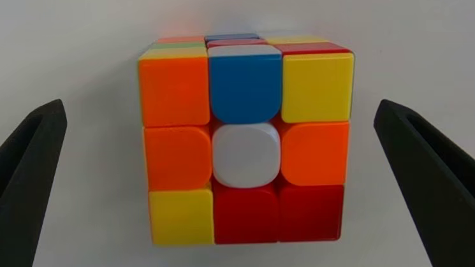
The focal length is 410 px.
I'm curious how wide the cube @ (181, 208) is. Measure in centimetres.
2
